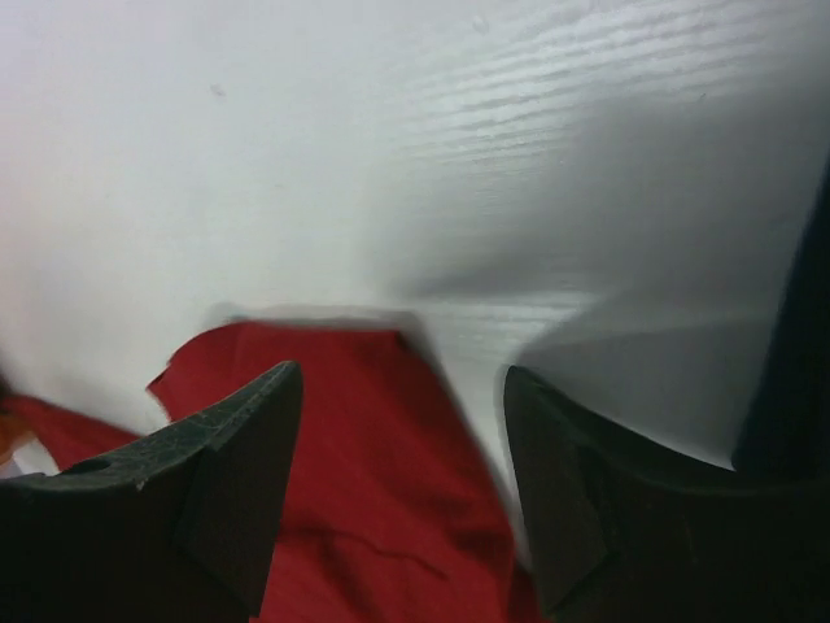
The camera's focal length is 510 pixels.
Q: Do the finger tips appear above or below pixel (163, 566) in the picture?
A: Above.
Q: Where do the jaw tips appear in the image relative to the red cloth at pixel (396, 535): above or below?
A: Above.
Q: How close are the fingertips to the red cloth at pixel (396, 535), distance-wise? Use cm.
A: Approximately 8.4 cm.
